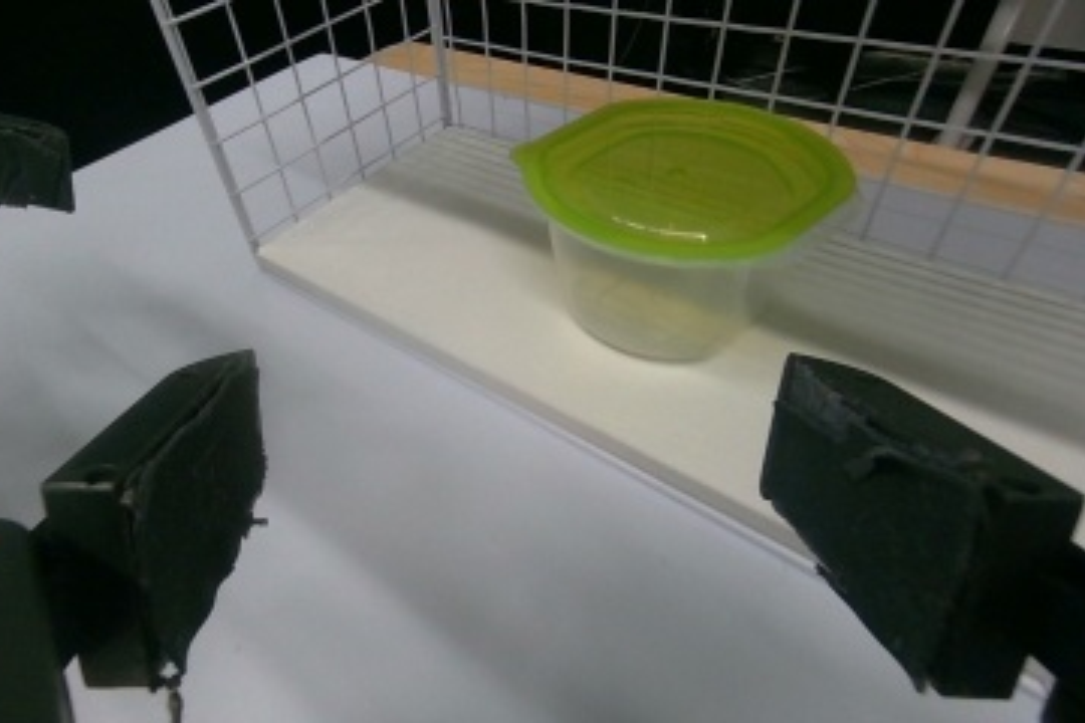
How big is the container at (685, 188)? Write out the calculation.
Real size ≈ 9.9 cm
Edge pixels: (560, 266), (845, 161)
Size in pixels = √((845 − 560)² + (266 − 161)²) = 304 px
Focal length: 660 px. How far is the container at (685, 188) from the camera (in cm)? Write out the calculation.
Depth = focal length × real size / size in pixels = 660 × 9.9 / 304 = 21.5 cm
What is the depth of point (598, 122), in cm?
25.7
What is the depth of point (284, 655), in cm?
19.7
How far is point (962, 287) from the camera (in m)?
0.256
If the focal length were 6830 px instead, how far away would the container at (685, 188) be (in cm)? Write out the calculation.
Depth = focal length × real size / size in pixels = 6830 × 9.9 / 304 = 222.4 cm
